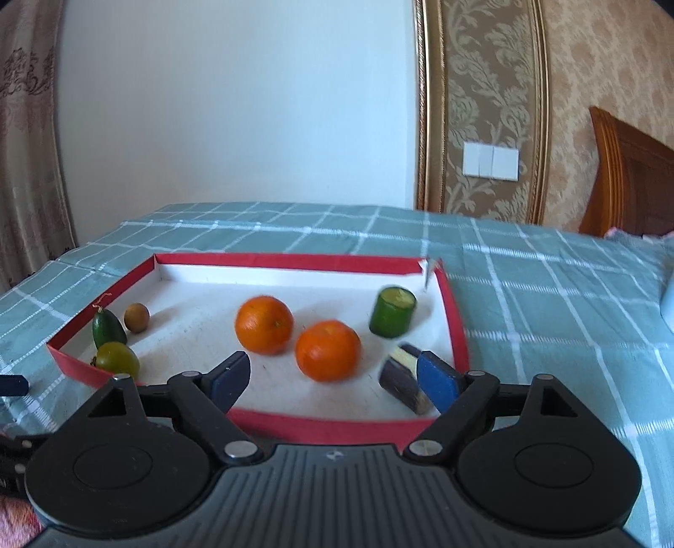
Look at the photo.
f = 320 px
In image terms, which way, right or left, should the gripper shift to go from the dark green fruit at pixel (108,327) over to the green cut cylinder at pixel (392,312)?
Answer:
right
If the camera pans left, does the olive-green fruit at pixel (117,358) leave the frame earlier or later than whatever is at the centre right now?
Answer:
later
